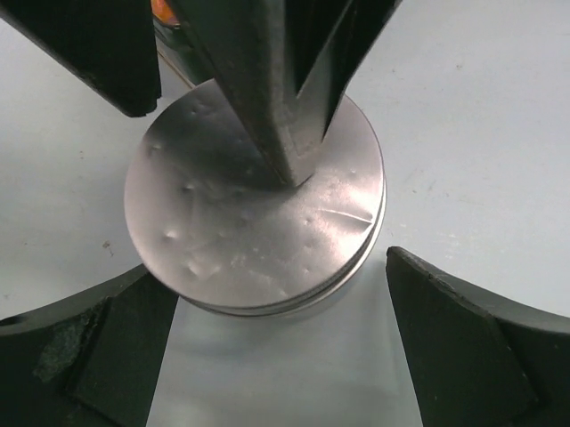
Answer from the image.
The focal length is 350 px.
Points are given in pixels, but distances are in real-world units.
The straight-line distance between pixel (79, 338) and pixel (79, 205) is 13cm.
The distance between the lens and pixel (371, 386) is 14cm.
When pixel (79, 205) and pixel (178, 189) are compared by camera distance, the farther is pixel (79, 205).
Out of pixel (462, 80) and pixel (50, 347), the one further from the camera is pixel (462, 80).
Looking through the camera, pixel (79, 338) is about 8cm away.
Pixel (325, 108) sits 8cm from the camera.
